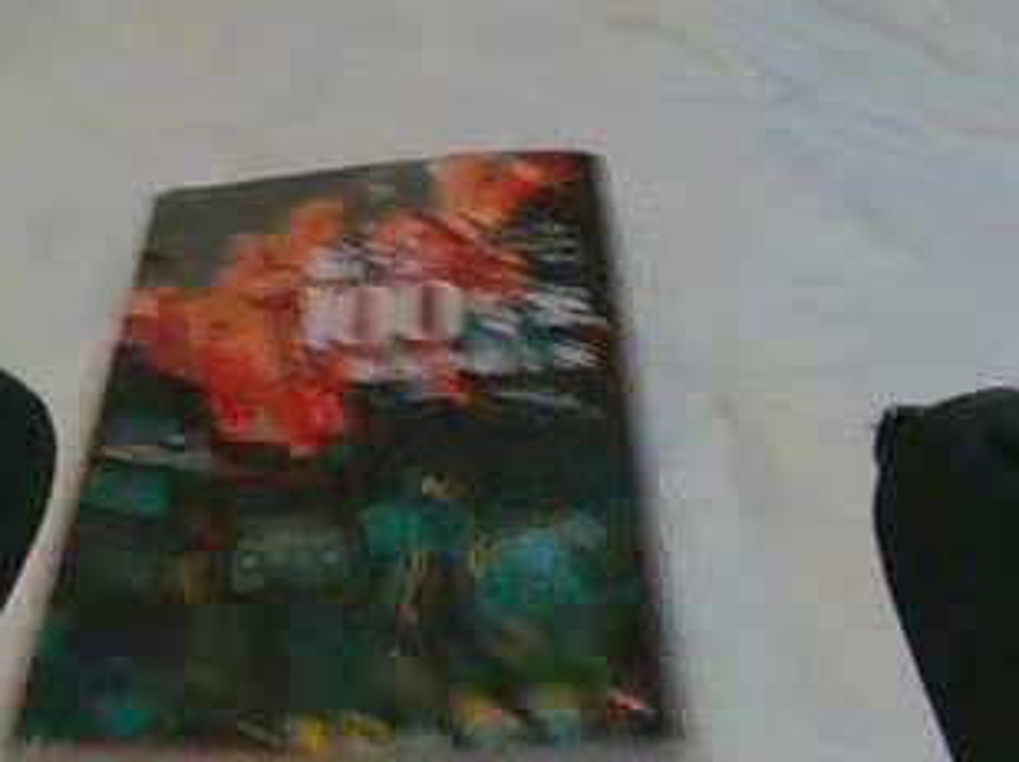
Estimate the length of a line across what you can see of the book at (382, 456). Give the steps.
Physical size ≈ 13.8 cm
Endpoints: (82, 469), (632, 446)
Size in pixels = √((632 − 82)² + (469 − 446)²) = 550 px
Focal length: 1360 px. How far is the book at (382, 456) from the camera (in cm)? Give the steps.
Depth = focal length × physical size ÷ size in pixels = 1360 × 13.8 ÷ 550 = 34.1 cm
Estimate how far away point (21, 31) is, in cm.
57.4
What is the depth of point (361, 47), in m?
0.525
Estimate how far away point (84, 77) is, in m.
0.534
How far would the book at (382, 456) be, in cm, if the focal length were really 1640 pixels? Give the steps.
Depth = focal length × physical size ÷ size in pixels = 1640 × 13.8 ÷ 550 = 41.1 cm
